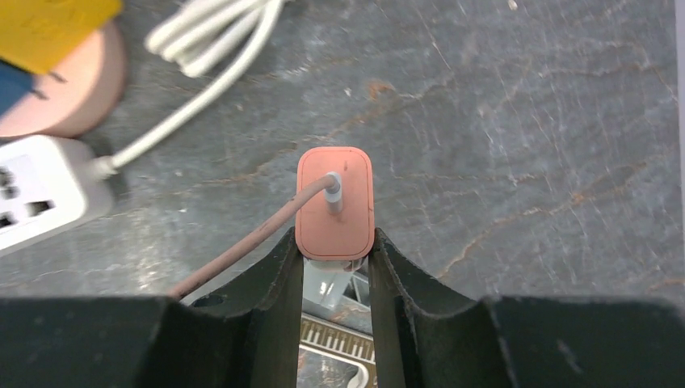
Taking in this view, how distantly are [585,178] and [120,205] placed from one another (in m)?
0.336

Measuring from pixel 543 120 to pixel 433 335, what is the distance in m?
0.271

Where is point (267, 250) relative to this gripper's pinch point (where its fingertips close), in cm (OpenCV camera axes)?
(-4.7, 2.0, 8.2)

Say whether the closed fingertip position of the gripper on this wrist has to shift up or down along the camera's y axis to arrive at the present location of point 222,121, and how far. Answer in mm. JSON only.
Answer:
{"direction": "up", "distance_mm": 64}

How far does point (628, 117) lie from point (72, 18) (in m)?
0.380

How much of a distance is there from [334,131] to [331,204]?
130 millimetres

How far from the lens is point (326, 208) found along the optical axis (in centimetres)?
12.0

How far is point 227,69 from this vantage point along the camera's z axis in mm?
217

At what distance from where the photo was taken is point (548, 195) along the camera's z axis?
26.9 cm

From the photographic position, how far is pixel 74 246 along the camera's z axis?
0.695 feet

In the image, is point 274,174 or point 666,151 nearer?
point 274,174

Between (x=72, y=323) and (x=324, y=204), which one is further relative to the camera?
(x=324, y=204)

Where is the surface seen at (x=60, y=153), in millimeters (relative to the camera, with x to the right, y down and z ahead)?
(-148, -22, 183)

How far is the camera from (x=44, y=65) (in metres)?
0.175

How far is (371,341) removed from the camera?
23.9 centimetres

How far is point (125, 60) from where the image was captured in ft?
0.700

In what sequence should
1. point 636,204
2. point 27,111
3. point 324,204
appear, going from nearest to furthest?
point 324,204, point 27,111, point 636,204

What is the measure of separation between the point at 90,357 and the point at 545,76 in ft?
1.028

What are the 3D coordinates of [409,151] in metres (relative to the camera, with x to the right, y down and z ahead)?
(0.049, -0.031, 0.247)

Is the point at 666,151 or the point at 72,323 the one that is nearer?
the point at 72,323

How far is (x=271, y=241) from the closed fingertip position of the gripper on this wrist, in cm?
9.5

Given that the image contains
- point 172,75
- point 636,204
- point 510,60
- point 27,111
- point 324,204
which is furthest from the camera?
point 636,204

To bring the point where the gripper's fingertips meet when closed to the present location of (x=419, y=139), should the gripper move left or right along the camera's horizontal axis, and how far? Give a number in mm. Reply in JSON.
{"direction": "right", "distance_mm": 58}

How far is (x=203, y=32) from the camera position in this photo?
188mm

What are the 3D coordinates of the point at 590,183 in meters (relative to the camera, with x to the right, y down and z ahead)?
(0.199, -0.009, 0.275)

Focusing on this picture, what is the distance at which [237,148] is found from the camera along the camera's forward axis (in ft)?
0.744

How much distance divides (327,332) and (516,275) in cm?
15.0
